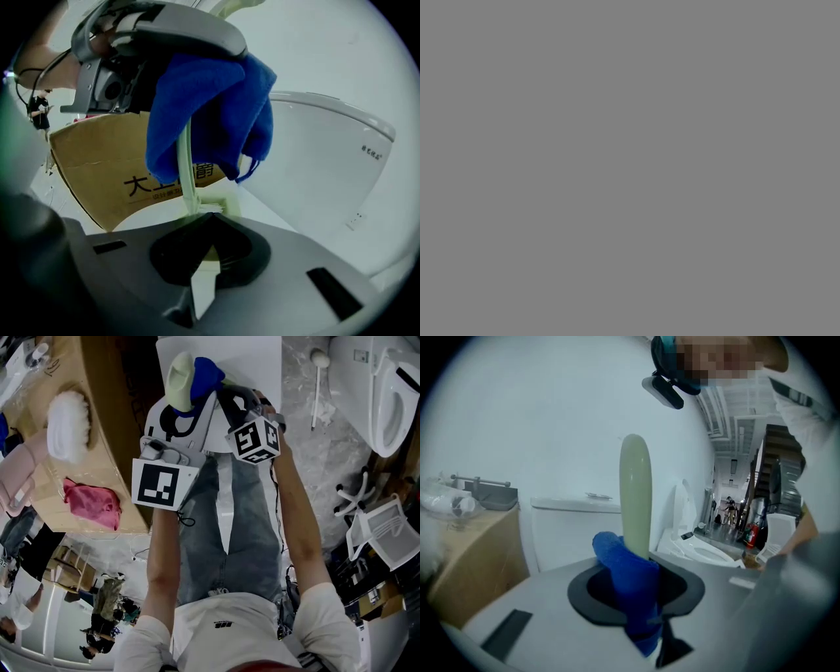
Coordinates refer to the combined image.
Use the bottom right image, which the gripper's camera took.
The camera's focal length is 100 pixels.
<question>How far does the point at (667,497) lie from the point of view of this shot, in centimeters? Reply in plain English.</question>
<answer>The point at (667,497) has a depth from the camera of 89.0 centimeters.</answer>
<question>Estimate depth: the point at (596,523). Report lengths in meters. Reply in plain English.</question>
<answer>Relative to the camera, the point at (596,523) sits at a depth of 0.276 meters.</answer>
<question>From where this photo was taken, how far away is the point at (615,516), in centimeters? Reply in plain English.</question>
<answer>Looking through the camera, the point at (615,516) is about 31.3 centimeters away.</answer>
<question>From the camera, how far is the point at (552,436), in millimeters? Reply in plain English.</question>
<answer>From the viewpoint of this photo, the point at (552,436) is 310 millimeters away.</answer>
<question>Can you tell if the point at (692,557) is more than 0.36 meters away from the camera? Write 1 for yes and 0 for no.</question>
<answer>1</answer>
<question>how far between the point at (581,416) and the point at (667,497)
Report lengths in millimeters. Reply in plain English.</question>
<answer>Measured point to point, the point at (581,416) and the point at (667,497) are 865 millimeters apart.</answer>
